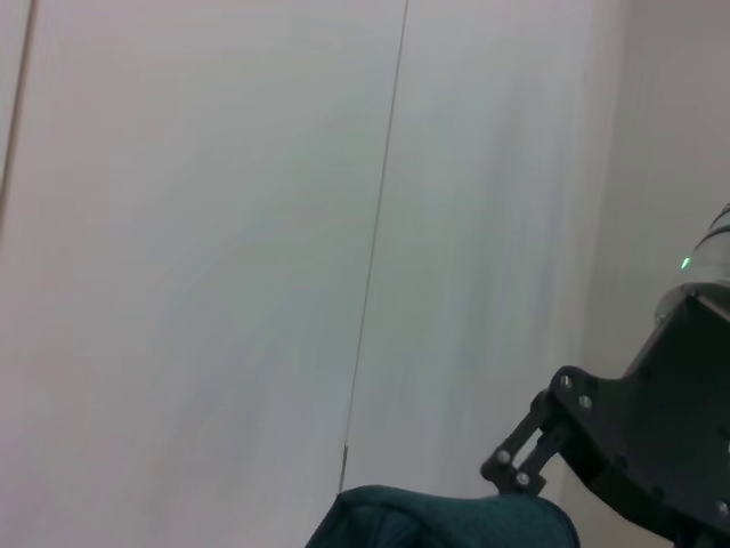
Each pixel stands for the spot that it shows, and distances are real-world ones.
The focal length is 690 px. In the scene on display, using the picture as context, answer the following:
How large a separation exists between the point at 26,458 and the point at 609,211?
57.64 inches

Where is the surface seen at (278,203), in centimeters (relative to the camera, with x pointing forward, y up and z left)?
(51.4, 5.4, 5.8)

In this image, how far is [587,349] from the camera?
5.184ft

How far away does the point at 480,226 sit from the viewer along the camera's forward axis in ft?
2.931

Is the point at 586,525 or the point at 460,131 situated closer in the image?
the point at 460,131

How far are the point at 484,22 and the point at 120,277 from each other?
60.1 cm

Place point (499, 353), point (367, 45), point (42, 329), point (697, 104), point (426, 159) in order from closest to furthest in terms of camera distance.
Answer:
point (42, 329)
point (367, 45)
point (426, 159)
point (499, 353)
point (697, 104)

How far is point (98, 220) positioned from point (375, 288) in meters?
0.328

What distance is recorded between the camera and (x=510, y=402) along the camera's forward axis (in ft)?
3.607

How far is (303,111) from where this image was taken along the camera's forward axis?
1.737 ft

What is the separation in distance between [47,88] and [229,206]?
0.484 feet

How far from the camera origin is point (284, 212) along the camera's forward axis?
1.709ft

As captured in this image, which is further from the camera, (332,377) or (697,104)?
(697,104)

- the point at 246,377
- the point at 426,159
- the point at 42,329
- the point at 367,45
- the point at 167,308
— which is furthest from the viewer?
the point at 426,159

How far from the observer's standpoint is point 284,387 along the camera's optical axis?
0.546 m

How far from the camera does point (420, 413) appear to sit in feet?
2.587

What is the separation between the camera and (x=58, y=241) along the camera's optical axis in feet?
1.164

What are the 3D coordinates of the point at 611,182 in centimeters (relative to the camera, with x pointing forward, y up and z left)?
(159.9, 21.8, -58.1)

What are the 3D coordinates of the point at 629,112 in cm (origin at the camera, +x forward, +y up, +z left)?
(159.8, 37.6, -61.8)

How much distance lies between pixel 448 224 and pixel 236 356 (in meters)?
0.383

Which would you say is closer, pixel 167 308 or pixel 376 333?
pixel 167 308

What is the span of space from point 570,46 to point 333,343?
2.688 feet

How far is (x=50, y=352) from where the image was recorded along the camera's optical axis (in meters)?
0.358
